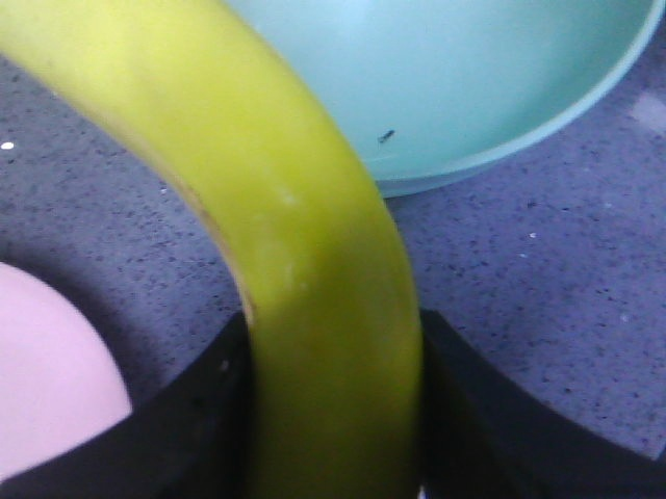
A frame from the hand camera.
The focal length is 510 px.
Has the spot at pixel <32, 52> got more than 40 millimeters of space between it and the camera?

yes

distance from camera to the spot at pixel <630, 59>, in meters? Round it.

0.15

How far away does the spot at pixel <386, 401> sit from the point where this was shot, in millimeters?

76

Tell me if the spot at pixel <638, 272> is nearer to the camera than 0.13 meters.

no

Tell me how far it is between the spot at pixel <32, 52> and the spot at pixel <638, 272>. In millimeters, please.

244

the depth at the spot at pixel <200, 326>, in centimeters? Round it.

23

